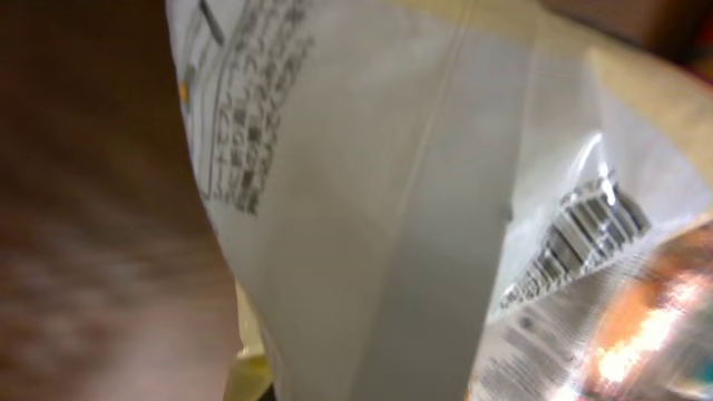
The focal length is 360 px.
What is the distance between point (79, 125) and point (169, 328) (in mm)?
120

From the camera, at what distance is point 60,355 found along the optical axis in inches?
8.35

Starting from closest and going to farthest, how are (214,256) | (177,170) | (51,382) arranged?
(177,170) < (214,256) < (51,382)

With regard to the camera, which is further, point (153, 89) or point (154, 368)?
point (154, 368)

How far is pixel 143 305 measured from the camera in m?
0.204

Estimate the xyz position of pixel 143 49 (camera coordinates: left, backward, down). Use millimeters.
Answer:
(91, -152, -65)

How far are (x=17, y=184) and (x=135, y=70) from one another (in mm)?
83

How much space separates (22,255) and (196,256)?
0.088m

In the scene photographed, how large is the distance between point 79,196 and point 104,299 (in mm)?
62

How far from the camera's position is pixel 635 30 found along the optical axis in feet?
0.548

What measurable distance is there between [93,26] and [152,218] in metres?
0.089

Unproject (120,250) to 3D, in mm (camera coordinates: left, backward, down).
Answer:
(125, -190, 26)

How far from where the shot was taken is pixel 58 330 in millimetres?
205

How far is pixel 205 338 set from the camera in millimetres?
216

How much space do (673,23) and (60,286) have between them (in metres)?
0.337

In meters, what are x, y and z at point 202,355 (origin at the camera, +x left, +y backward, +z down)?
(0.095, -0.220, 0.094)

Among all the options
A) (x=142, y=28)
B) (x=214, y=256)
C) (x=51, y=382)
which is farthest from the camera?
(x=51, y=382)

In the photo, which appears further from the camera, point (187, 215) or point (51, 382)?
point (51, 382)

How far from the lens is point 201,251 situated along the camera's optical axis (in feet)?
0.635

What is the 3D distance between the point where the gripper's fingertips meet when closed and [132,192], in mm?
143

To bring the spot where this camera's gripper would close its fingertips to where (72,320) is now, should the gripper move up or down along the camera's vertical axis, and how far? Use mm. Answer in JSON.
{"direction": "down", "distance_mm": 34}

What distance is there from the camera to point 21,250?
0.607ft

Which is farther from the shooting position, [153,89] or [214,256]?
[214,256]

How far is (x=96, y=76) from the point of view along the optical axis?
0.155 metres

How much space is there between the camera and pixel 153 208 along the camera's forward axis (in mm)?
181

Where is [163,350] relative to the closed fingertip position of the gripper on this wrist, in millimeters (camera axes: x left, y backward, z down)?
(116, -121, 56)
